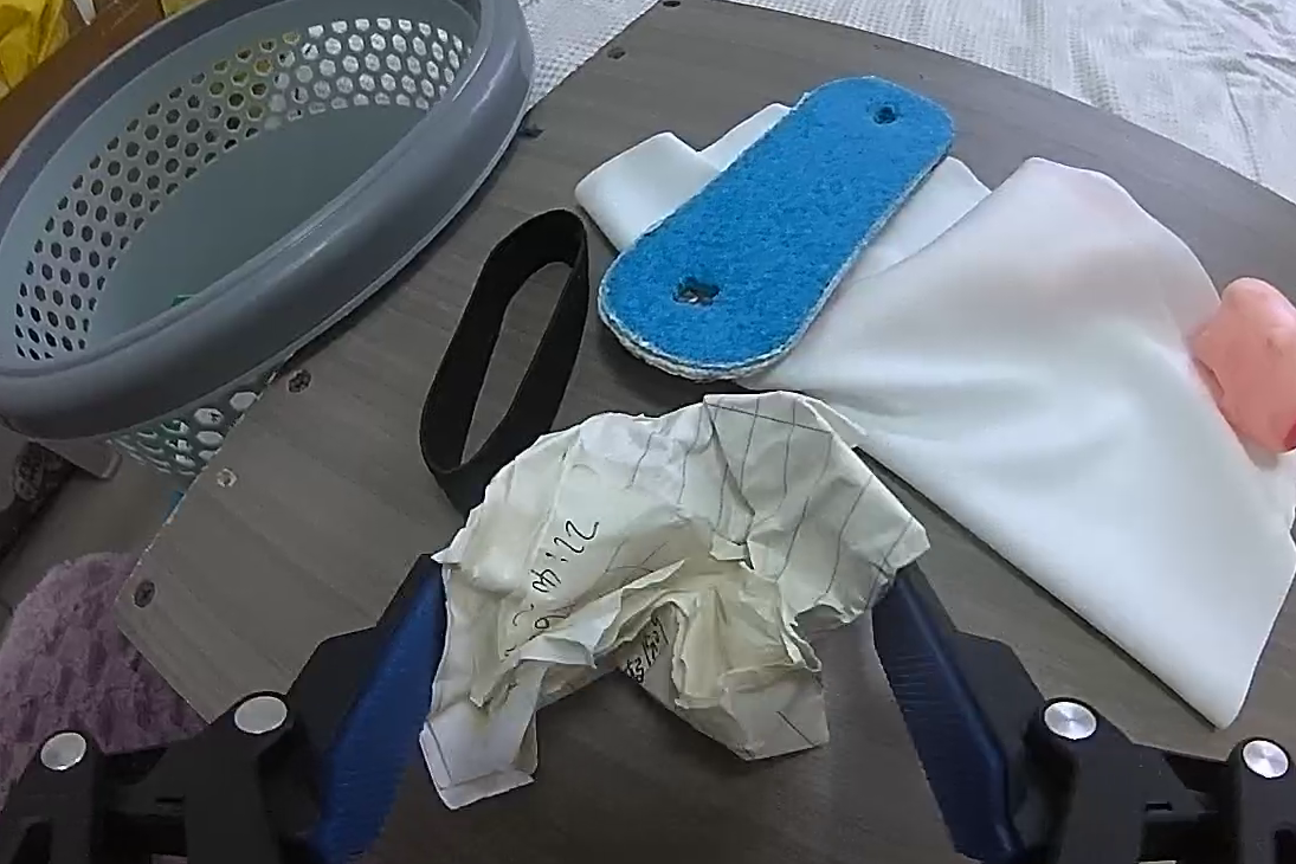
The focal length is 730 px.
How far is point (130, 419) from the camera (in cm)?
16.1
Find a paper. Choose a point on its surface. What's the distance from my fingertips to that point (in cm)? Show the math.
Where the fingertips would meet: at (669, 603), depth ≈ 12.9 cm
Paper: at (690, 547), depth ≈ 11.5 cm
Ahead = object depth − fingertip depth = 11.5 − 12.9 = -1.4 cm
Right of the fingertips ≈ 0.3 cm
Down from the fingertips ≈ -1.3 cm
Distance = √(ahead² + right² + down²) = √((-1.4)² + 0.3² + (-1.3)²) = 1.9 cm
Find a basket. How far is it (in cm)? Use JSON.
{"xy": [276, 147], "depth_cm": 35.5}
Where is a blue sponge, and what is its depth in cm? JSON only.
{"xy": [729, 281], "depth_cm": 16.9}
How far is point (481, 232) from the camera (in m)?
0.20
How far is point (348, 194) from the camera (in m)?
0.18
